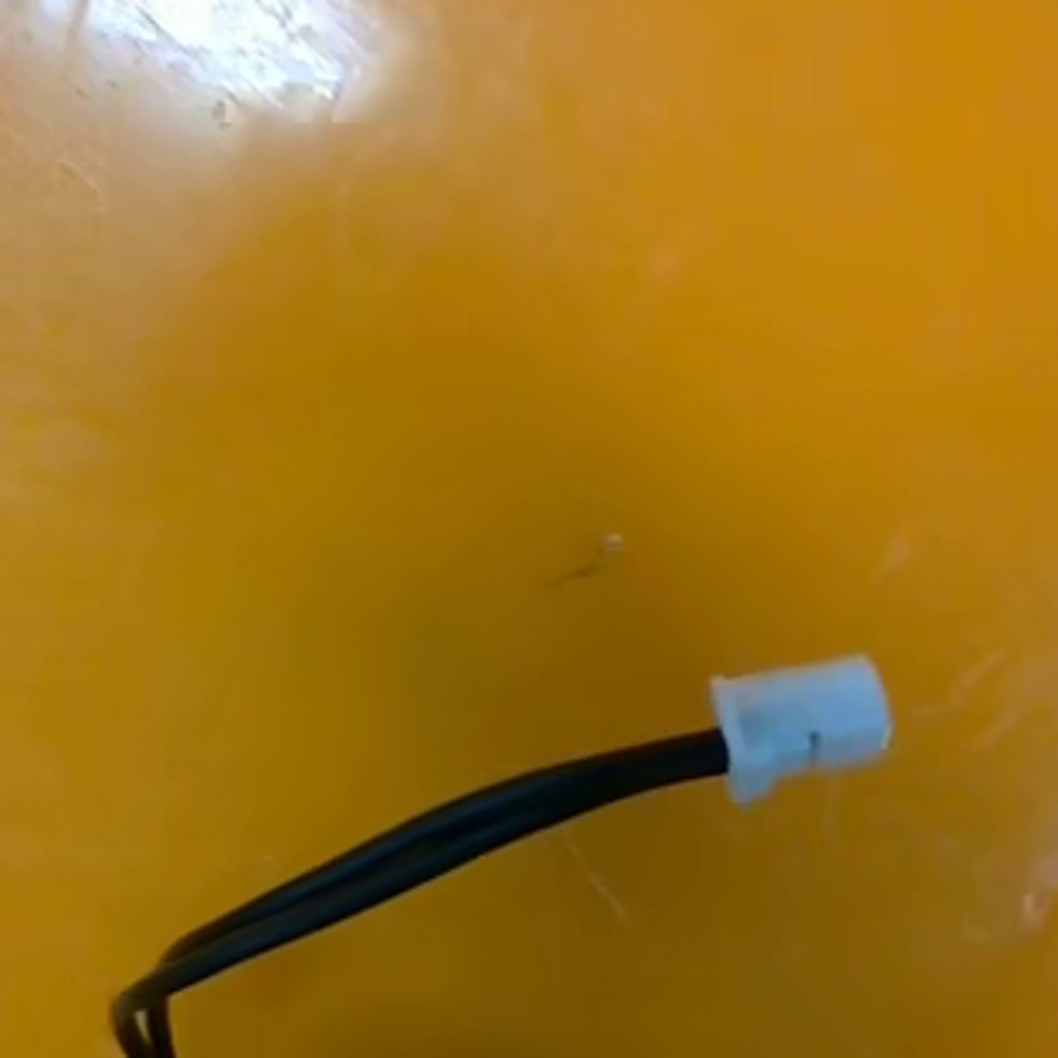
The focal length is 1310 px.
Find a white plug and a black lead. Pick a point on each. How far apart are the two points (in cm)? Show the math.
White plug: pixel (797, 724), depth ≈ 10.2 cm
Black lead: pixel (429, 860), depth ≈ 10.2 cm
Offset in the image plane ≈ 3.1 cm
Depth offset = 10.2 - 10.2 = 0.0 cm
Straight-line distance = √(offset in the image plane² + depth offset²) = √(3.1² + 0.0²) = 3.1 cm
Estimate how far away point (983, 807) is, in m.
0.106
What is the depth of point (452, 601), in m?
0.097
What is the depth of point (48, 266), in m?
0.089
